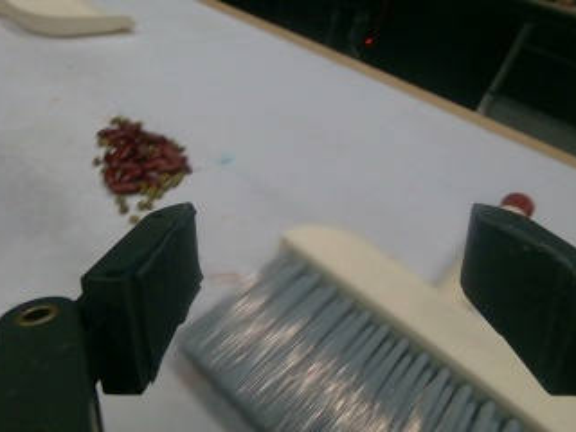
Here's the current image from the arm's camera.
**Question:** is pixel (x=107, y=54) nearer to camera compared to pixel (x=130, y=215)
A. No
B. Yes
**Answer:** A.

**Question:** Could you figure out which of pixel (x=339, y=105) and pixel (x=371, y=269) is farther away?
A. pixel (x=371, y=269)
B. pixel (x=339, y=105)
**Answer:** B.

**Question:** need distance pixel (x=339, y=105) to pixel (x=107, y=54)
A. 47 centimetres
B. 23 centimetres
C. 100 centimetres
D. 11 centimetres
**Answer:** B.

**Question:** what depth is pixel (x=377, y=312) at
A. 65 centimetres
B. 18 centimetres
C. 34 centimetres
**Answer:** B.

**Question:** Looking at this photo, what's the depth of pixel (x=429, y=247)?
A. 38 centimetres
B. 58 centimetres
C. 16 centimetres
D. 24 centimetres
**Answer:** D.

